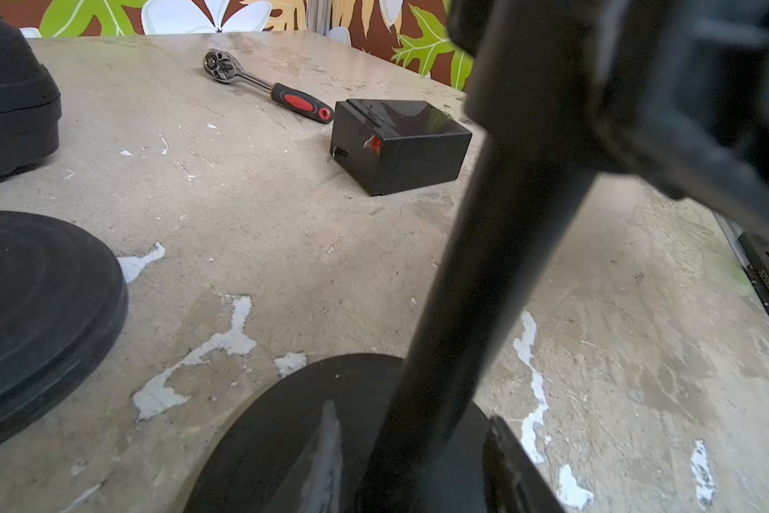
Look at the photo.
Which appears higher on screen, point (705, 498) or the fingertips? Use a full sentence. The fingertips are higher in the shot.
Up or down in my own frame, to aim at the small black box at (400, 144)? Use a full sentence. For the jaws to point directly at the small black box, the camera frame direction is up.
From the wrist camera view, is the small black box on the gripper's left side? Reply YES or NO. YES
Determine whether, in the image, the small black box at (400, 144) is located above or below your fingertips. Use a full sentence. In the image, the small black box at (400, 144) is above the fingertips.
